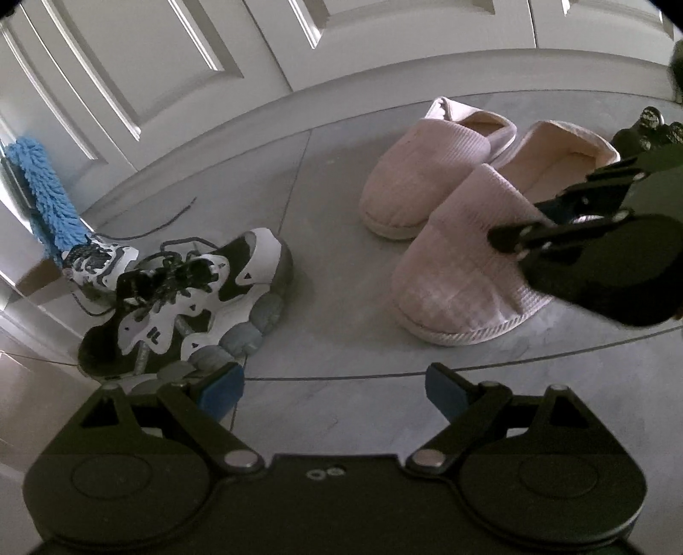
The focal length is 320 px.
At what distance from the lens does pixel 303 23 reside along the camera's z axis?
0.325m

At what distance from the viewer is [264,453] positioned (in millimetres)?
211

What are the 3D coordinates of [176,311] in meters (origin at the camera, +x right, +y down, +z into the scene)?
(-0.131, 0.016, 0.235)

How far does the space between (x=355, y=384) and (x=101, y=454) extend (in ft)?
0.610

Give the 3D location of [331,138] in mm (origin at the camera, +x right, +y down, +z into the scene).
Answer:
(-10, -233, 447)

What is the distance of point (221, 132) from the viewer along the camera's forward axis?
0.501m

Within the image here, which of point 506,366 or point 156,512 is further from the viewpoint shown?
point 506,366

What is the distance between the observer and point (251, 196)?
0.429 metres

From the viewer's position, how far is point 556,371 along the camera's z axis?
0.555 ft

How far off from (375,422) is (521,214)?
16.2 centimetres

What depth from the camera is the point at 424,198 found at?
0.264 meters

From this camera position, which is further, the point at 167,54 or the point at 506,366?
the point at 167,54

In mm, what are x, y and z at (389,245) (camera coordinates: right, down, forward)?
(46, -41, 285)

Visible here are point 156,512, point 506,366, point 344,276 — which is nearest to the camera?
point 156,512

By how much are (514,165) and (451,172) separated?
2.44 inches

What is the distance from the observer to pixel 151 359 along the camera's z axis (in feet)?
0.749

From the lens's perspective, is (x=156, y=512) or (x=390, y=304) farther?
(x=390, y=304)

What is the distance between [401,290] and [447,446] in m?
0.165

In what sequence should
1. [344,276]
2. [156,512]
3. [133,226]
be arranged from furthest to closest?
[133,226]
[344,276]
[156,512]

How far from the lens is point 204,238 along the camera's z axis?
0.414 m

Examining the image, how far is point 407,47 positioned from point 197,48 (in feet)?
1.038

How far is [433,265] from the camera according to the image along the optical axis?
204 millimetres

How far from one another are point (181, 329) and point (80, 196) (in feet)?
2.335
